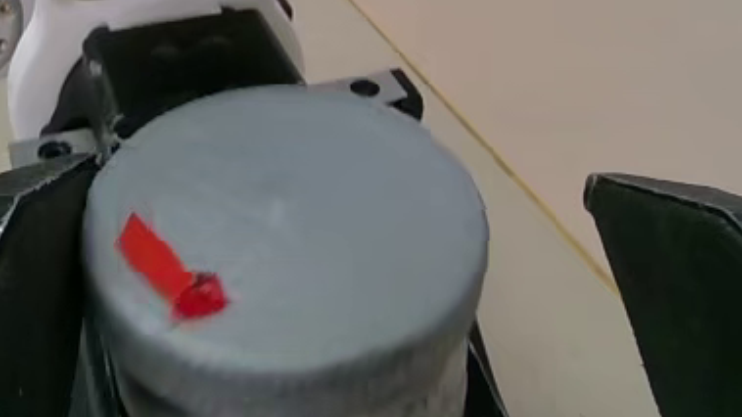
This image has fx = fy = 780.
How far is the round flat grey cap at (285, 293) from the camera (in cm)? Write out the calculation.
Actual size ≈ 4.2 cm
Edge pixels: (84, 259), (472, 325)
Size in the image = √((472 − 84)² + (325 − 259)²) = 394 px
Depth = focal length × actual size ÷ size in the image = 780 × 4.2 ÷ 394 = 8.3 cm
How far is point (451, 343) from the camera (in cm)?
8.1
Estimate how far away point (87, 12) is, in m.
0.141
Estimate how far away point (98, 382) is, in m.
0.097
